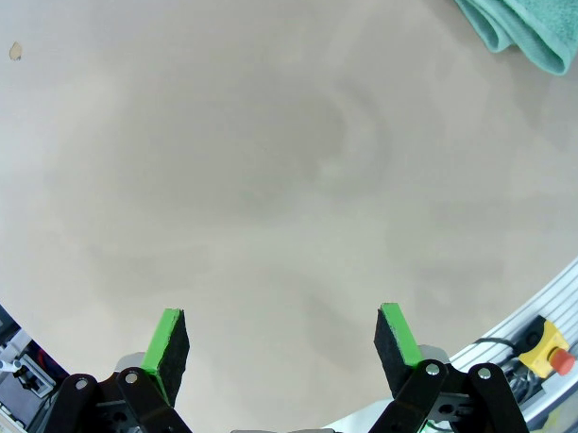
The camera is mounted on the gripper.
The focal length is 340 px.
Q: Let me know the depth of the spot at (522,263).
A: 0.267 m
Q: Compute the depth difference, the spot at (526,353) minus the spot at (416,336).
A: 0.134 m
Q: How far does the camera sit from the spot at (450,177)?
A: 0.242 m
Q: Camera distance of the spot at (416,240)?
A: 0.260 m
